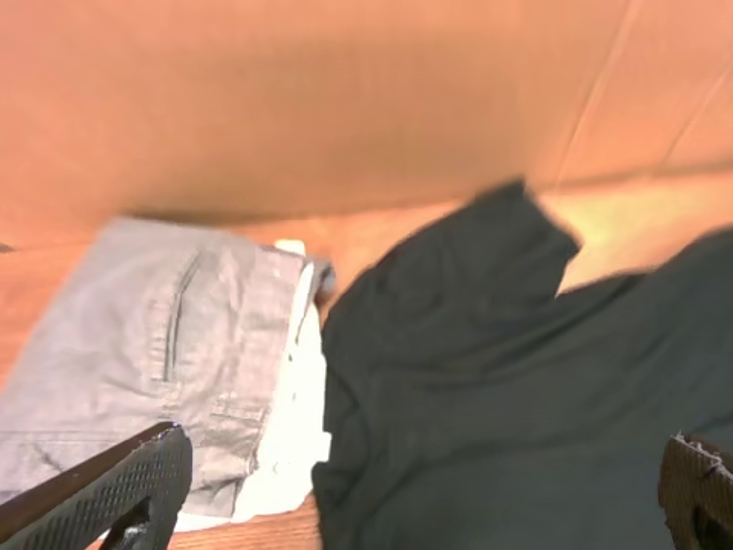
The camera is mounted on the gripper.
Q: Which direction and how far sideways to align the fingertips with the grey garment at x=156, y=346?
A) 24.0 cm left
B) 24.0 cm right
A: A
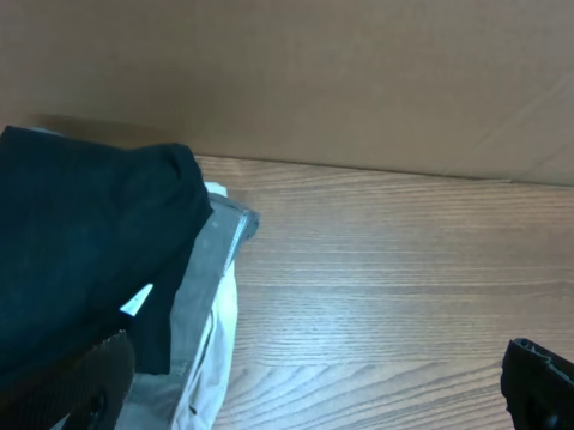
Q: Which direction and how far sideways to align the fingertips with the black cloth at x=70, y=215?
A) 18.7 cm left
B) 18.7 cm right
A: A
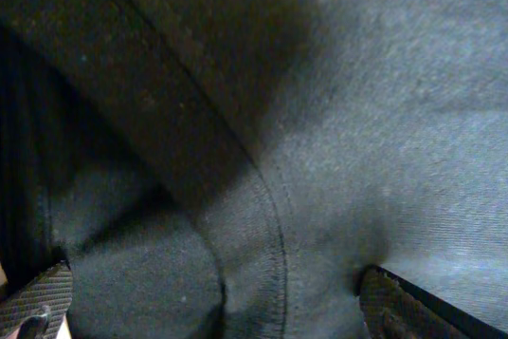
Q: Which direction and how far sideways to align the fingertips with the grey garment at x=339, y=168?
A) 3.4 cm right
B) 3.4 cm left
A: A
